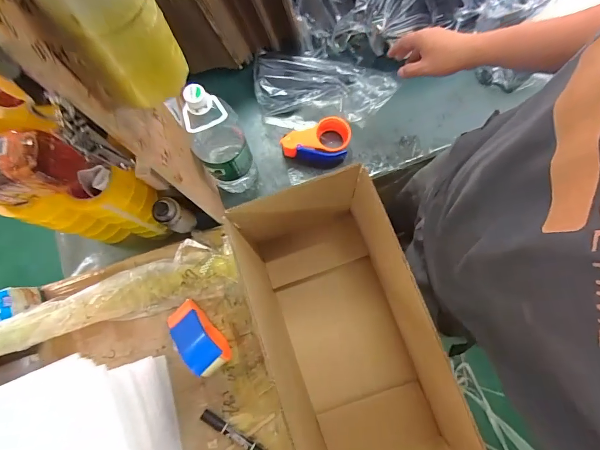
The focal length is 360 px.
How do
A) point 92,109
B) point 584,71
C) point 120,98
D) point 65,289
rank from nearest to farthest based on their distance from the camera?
point 584,71 < point 92,109 < point 120,98 < point 65,289

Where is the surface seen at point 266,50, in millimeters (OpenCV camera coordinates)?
(-79, -413, 856)

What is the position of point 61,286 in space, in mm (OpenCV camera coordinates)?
(-469, 121, 709)

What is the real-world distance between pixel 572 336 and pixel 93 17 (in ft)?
1.33

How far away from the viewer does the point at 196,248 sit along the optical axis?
714 mm

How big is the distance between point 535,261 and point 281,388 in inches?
22.15

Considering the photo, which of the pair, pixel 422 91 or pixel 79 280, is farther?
pixel 422 91

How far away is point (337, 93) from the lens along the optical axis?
2.784 feet

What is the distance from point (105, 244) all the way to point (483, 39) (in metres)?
0.85

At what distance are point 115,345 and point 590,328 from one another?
2.404 ft

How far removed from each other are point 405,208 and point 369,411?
0.47 m

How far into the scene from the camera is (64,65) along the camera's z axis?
296 millimetres

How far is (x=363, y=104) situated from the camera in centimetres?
82.4

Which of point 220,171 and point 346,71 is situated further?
point 346,71

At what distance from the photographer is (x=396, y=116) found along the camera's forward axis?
34.30 inches

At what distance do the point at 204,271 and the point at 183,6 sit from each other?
1.920 feet

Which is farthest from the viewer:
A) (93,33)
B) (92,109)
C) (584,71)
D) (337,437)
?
(337,437)

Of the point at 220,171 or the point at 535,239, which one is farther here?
the point at 220,171

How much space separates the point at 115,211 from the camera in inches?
23.67

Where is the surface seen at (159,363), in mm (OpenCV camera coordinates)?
(-264, 261, 679)

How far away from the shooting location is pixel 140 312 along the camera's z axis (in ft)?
2.27

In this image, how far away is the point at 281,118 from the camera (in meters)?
0.89

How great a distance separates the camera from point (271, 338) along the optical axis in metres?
0.71
